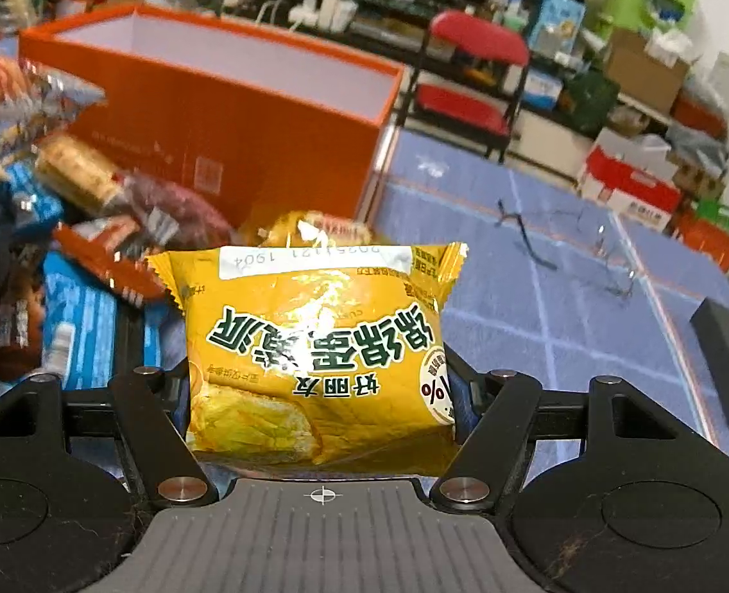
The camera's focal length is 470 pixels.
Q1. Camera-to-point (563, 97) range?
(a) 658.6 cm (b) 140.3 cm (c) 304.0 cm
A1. (b) 140.3 cm

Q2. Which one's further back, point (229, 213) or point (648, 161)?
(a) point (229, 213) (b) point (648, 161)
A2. (b) point (648, 161)

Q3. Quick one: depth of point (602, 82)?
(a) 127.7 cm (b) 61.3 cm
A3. (a) 127.7 cm

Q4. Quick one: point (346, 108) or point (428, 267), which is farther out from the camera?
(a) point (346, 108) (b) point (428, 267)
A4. (a) point (346, 108)

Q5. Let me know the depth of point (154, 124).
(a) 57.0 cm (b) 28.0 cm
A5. (b) 28.0 cm

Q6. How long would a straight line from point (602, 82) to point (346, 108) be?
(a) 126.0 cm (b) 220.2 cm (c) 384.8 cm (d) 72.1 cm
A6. (a) 126.0 cm

